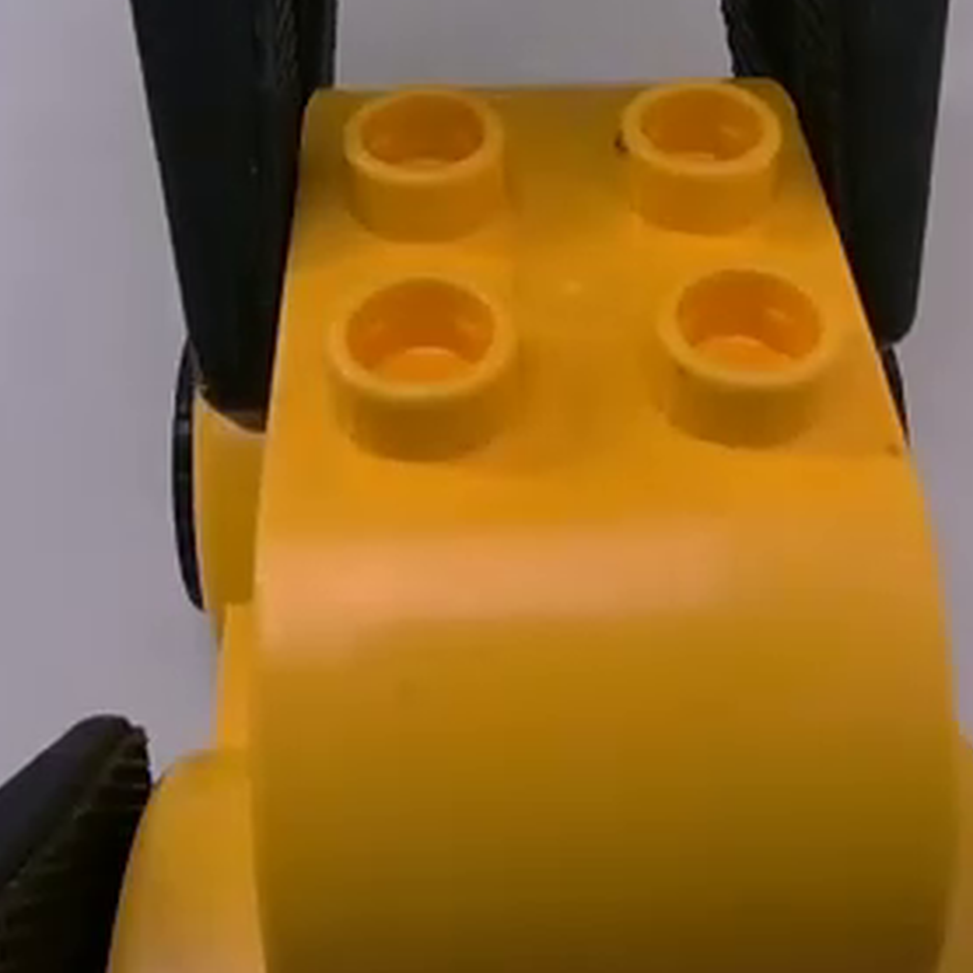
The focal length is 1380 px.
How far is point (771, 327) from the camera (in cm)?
7.5
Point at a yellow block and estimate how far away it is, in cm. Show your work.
Pixel: (603, 726)
Edges: (256, 567), (927, 540)
Apparent size = √((927 - 256)² + (567 - 540)²) = 672 px
True size ≈ 3.3 cm
Depth = focal length × true size / apparent size = 1380 × 3.3 / 672 = 6.8 cm
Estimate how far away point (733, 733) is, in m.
0.064
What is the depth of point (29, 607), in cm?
12.7
